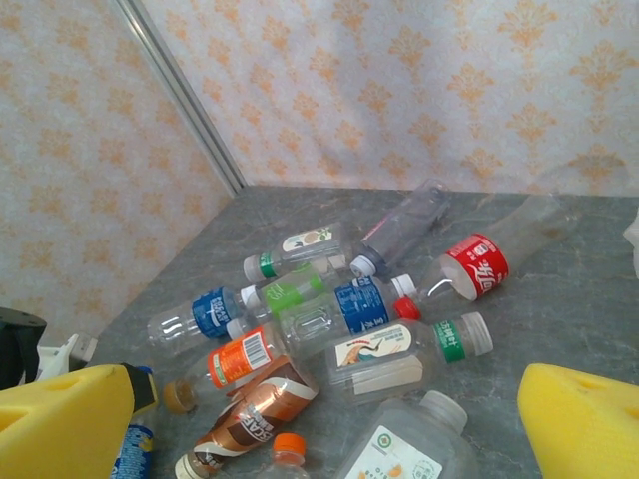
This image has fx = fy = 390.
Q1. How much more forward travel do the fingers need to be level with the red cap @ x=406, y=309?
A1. 11.0 in

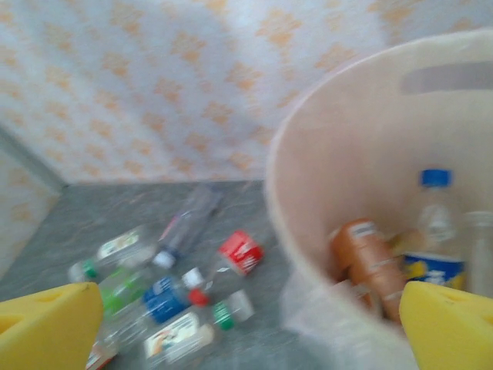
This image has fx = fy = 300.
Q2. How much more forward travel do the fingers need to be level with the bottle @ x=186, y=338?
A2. 8.0 in

